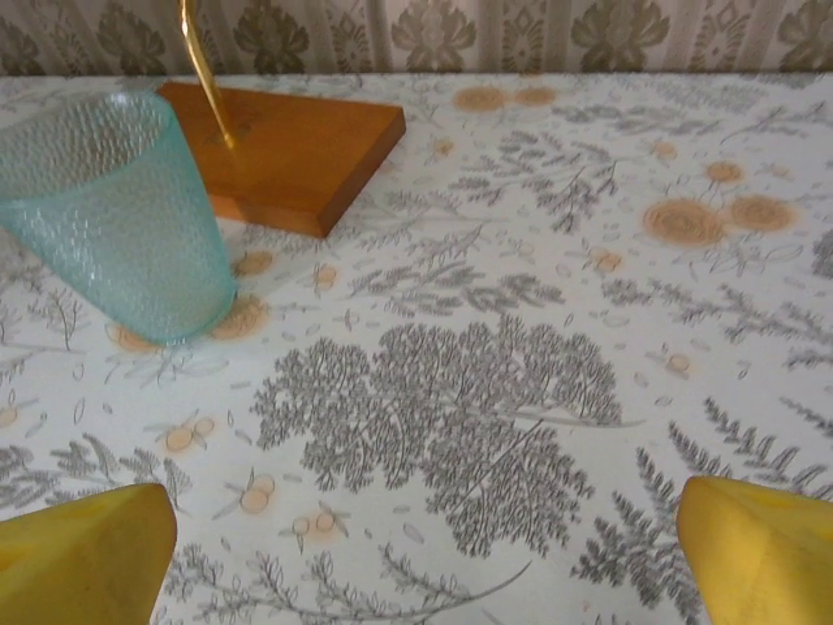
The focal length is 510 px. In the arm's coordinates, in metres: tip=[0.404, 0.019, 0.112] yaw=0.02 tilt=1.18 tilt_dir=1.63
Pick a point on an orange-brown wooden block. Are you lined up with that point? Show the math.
Orange-brown wooden block: pixel (293, 149)
Going straight down, the gripper lands at: (453, 621)
Gap right in the picture ≈ -0.087 m
Gap up in the picture ≈ 0.262 m
Picture right, in the arm's axes = (cos(yaw), sin(yaw)) = (cos(0.02), sin(0.02)) = (1.000, 0.020)
Picture up, in the arm's axes = (-sin(yaw), cos(yaw)) = (-0.020, 1.000)
Move = gap right × picture right + gap up × picture up = -0.087 × (1.000, 0.020) + 0.262 × (-0.020, 1.000) = (-0.092, 0.260) m
Goal = tip + move = (0.404, 0.019) + (-0.092, 0.260) = (0.312, 0.279) m
Distance to move = √((-0.092)² + 0.260²) = 0.276 m
Lined up (within 0.02 m)? 0.276 ≥ 0.02, so no
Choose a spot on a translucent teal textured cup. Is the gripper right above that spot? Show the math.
Translucent teal textured cup: pixel (111, 215)
Going straight down, the gripper lands at: (453, 621)
Gap right in the picture ≈ -0.112 m
Gap up in the picture ≈ 0.113 m
Picture right, in the arm's axes = (cos(yaw), sin(yaw)) = (cos(0.02), sin(0.02)) = (1.000, 0.020)
Picture up, in the arm's axes = (-sin(yaw), cos(yaw)) = (-0.020, 1.000)
Move = gap right × picture right + gap up × picture up = -0.112 × (1.000, 0.020) + 0.113 × (-0.020, 1.000) = (-0.114, 0.111) m
Goal = tip + move = (0.404, 0.019) + (-0.114, 0.111) = (0.290, 0.130) m
Distance to move = √((-0.114)² + 0.111²) = 0.159 m
Lined up (within 0.02 m)? 0.159 ≥ 0.02, so no
